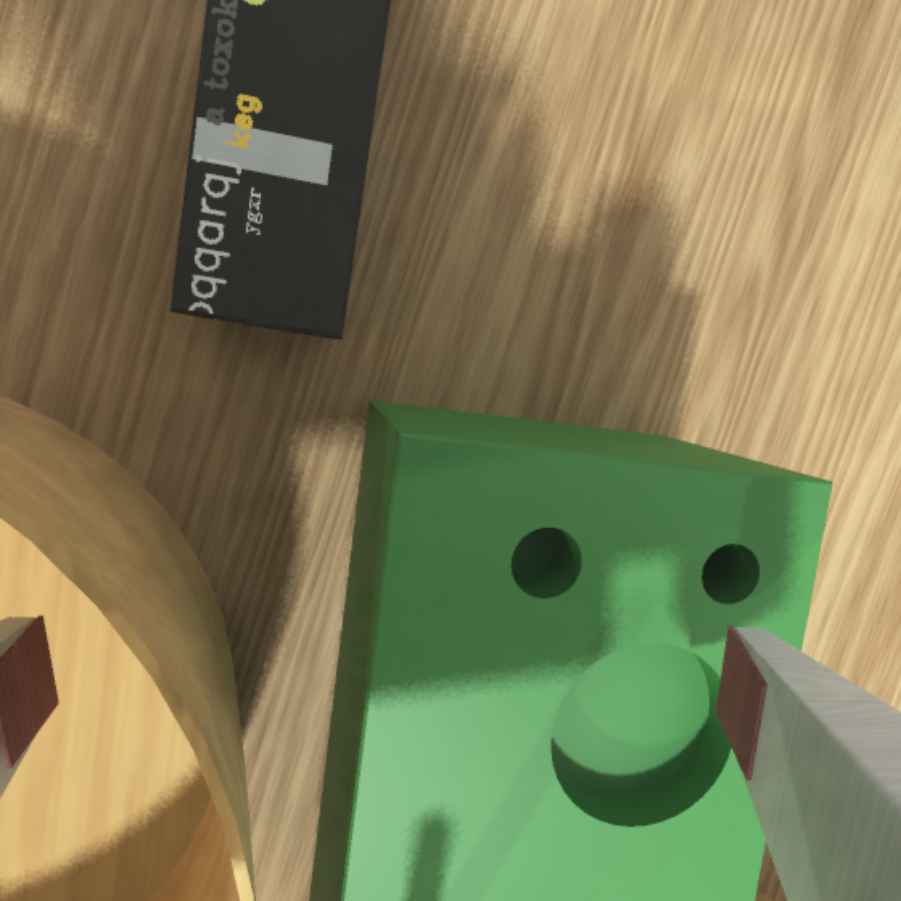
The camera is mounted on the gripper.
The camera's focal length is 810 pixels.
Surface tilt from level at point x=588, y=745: 0°
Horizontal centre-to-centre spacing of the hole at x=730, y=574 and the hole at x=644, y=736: 0.03 meters
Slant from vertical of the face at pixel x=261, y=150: 90°
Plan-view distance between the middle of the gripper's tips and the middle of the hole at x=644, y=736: 0.05 meters
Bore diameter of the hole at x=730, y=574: 0.01 meters
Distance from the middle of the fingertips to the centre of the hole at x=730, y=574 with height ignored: 0.06 meters
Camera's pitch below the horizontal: 78°
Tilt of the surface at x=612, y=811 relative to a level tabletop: 90°
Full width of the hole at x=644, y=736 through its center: 0.03 meters
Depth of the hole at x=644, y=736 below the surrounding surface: 0.01 meters
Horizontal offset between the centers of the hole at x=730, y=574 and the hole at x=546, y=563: 0.03 meters
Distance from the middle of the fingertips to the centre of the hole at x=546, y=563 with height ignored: 0.03 meters
